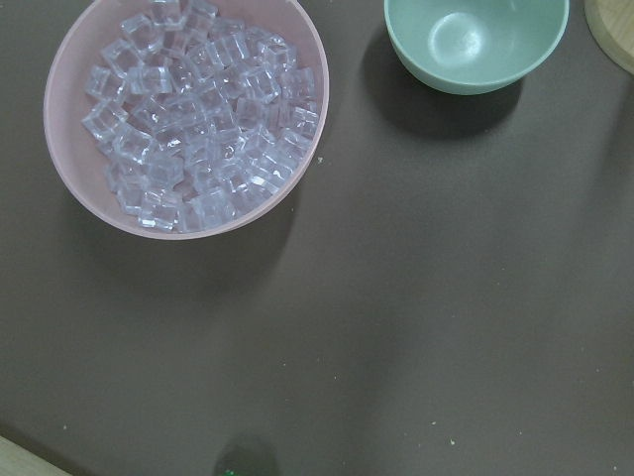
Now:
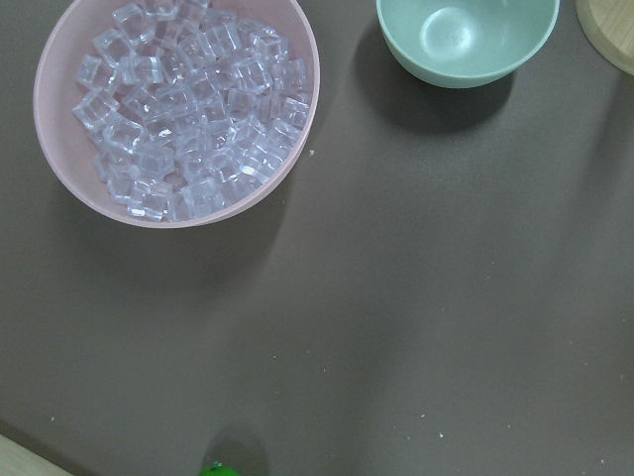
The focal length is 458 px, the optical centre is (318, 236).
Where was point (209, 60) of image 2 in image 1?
[217, 70]
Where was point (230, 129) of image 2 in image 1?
[239, 138]
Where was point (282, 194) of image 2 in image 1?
[291, 202]
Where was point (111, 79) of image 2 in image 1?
[120, 90]
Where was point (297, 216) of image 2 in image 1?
[306, 224]
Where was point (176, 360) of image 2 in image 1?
[187, 368]
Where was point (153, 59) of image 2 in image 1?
[161, 69]
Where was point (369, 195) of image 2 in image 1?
[378, 202]
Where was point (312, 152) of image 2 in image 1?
[320, 159]
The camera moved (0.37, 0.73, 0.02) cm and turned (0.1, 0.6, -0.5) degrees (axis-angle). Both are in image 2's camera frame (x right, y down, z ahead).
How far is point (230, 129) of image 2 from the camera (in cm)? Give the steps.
In image 1: (239, 138)
Lens distortion: small
Corrected for the turn = (239, 138) rotated by (-0.1, -0.6, 0.5) degrees = (235, 138)
Shift in y = 138 - 129 = 9 px, too small to triangulate
Estimated depth ≈ 35.4 cm
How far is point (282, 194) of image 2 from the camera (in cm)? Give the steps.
In image 1: (291, 202)
Lens distortion: small
Corrected for the turn = (291, 202) rotated by (-0.1, -0.6, 0.5) degrees = (286, 203)
Shift in y = 203 - 194 = 9 px, too small to triangulate
Estimated depth ≈ 38.8 cm
